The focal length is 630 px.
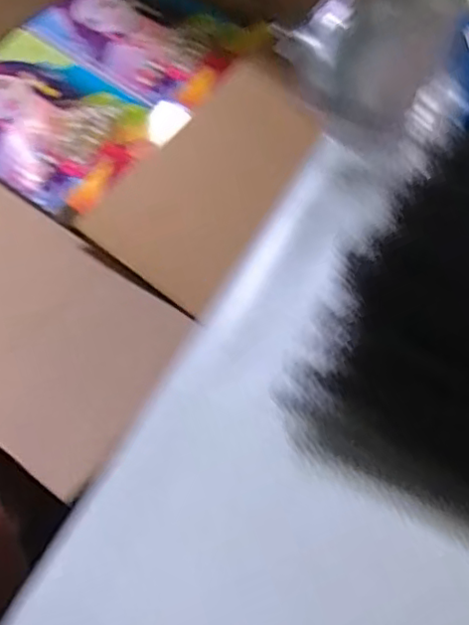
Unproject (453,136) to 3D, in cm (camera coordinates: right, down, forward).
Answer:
(14.1, -11.3, 39.2)

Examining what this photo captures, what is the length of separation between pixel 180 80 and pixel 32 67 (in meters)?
0.15

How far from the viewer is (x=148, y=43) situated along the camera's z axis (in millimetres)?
666

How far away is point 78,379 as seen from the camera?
509 mm

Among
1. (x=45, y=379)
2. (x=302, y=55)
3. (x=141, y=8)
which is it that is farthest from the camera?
(x=141, y=8)

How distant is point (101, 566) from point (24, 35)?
55.6 centimetres

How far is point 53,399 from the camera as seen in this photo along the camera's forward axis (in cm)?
49.6

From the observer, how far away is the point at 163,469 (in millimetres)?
347

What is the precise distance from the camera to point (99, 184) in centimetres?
58.1

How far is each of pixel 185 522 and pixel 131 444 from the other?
0.05 m

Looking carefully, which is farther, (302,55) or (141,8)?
(141,8)

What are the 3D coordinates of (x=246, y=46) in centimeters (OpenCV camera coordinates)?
(1.4, -28.5, 65.2)

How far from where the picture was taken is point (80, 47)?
0.66 metres

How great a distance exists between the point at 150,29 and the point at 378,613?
608 millimetres

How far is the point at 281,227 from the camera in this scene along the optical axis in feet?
1.35

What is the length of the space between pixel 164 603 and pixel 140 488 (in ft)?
0.19

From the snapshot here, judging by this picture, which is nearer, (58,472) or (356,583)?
(356,583)

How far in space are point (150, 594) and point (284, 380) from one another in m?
0.13

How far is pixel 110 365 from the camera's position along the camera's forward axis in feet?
1.69

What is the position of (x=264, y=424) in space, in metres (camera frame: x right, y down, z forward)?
(0.017, 0.061, 0.351)

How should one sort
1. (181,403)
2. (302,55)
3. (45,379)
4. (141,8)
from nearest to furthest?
1. (181,403)
2. (302,55)
3. (45,379)
4. (141,8)

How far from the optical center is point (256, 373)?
36.1cm

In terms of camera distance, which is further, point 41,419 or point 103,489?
point 41,419
